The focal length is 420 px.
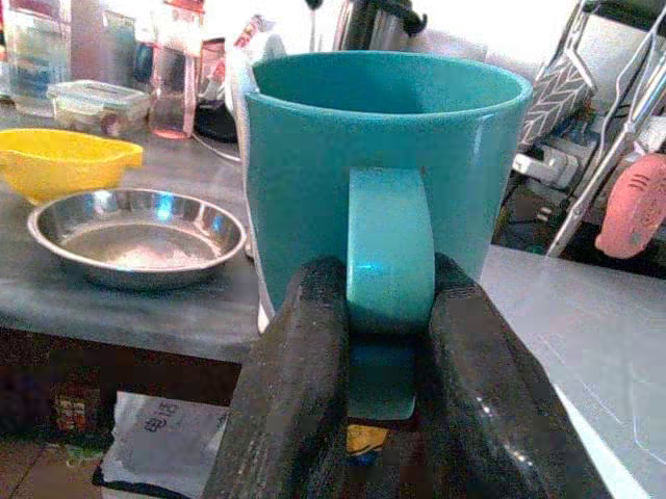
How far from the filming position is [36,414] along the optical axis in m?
0.94

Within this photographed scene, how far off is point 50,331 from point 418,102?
0.898 feet

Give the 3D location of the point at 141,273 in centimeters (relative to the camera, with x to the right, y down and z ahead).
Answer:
(-13.4, 2.2, 29.5)

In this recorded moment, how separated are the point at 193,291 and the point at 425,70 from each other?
0.25 metres

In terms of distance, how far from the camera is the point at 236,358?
0.962ft

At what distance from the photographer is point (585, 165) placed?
0.67m

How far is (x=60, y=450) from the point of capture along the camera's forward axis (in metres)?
0.94

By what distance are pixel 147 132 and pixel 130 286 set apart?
19.75 inches

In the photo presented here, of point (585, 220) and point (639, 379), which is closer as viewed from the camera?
point (639, 379)

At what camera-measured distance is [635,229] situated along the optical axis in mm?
574

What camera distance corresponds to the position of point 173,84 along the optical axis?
2.350ft

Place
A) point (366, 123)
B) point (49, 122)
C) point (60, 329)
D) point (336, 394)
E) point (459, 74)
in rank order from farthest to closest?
point (49, 122) → point (60, 329) → point (459, 74) → point (366, 123) → point (336, 394)

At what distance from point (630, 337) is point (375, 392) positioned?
0.50m

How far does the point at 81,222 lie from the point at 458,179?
1.194 ft

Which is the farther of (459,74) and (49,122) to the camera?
(49,122)

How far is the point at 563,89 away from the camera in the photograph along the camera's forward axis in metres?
0.75

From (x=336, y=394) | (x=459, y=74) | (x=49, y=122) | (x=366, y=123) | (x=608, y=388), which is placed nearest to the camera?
(x=336, y=394)

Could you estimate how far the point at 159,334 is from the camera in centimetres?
28.7

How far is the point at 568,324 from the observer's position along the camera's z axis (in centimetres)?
44.8

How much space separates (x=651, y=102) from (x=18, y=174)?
76.1 centimetres

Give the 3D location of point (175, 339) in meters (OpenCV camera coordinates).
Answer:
(-0.107, 0.066, 0.288)

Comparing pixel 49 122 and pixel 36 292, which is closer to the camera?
pixel 36 292

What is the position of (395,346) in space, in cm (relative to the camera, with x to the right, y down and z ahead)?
(1.1, 1.9, 7.5)
